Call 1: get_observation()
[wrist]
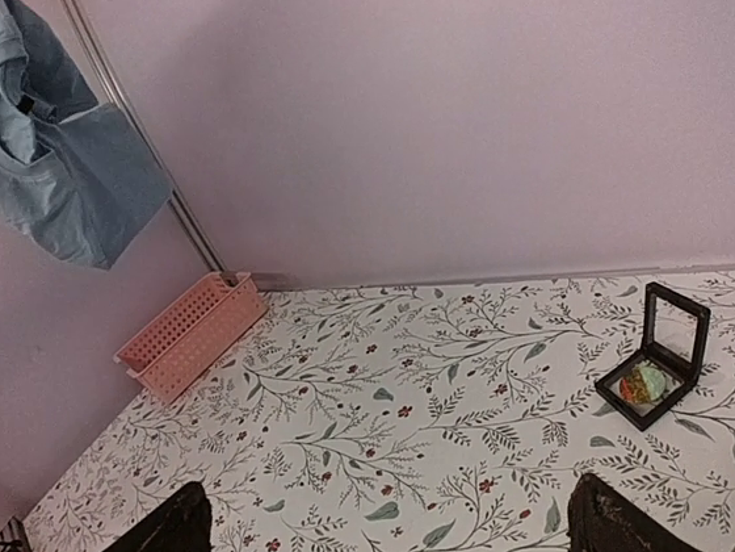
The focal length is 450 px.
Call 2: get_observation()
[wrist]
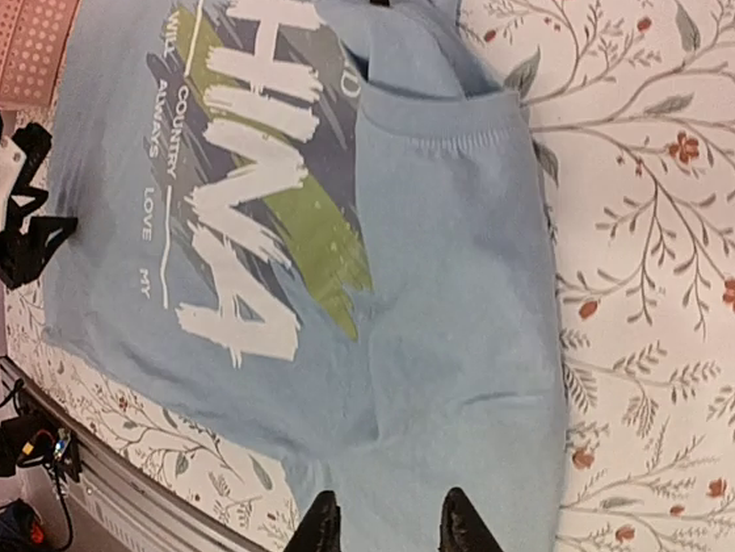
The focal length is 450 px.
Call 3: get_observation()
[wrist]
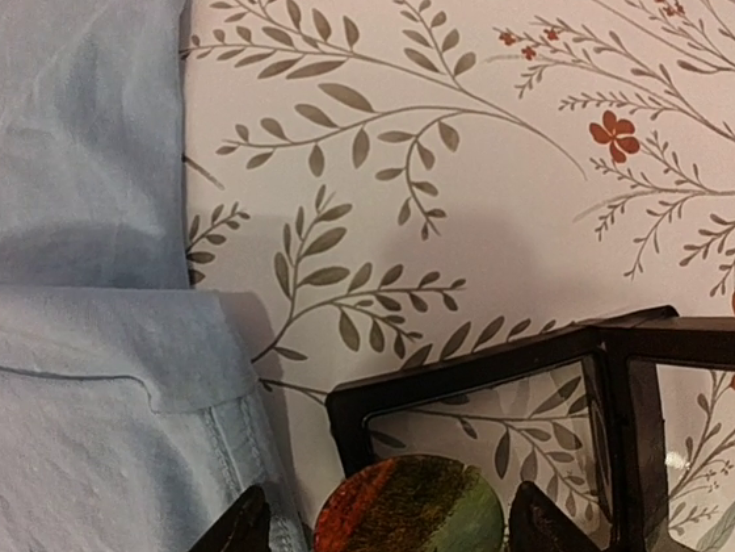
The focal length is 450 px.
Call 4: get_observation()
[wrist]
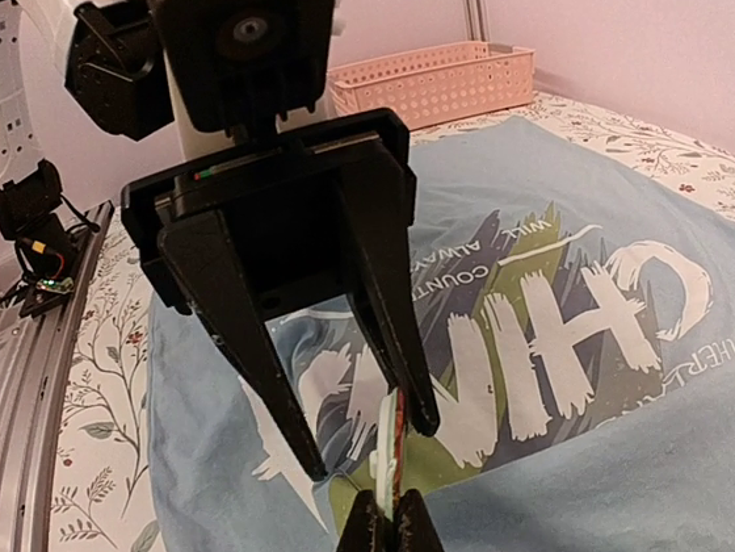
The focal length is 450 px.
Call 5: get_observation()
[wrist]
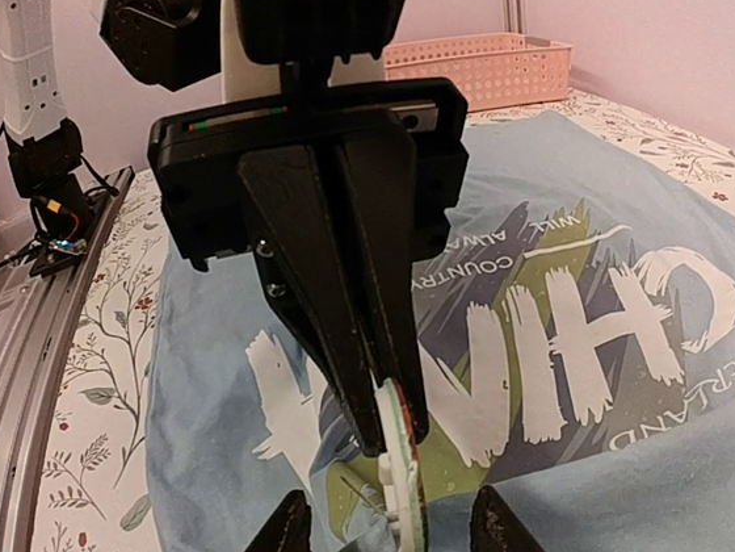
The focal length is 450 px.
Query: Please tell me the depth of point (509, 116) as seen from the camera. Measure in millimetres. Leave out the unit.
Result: 544
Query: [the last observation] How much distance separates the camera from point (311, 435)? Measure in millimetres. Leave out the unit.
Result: 205
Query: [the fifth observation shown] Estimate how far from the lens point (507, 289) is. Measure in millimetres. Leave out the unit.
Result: 268
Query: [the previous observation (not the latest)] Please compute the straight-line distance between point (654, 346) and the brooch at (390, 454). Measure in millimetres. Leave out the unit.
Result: 195
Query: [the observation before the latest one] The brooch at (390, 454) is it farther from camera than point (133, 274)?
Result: Nope
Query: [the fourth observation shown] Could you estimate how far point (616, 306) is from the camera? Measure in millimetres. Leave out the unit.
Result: 246
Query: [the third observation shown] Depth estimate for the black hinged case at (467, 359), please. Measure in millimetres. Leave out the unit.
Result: 98
